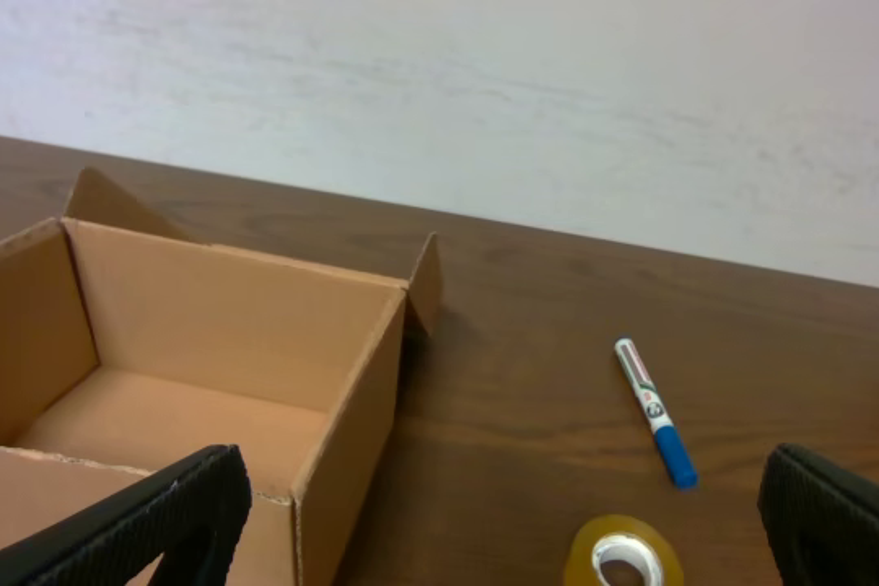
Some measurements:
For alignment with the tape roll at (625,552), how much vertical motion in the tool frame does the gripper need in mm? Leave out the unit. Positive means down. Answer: 159
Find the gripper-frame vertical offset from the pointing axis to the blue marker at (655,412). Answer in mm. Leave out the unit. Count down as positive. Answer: 150
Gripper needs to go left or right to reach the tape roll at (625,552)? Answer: right
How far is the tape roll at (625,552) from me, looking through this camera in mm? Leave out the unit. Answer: 264
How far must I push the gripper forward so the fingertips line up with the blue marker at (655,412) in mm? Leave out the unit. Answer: 218
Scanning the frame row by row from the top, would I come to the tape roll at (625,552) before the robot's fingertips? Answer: no
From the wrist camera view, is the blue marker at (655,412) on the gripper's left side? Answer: no
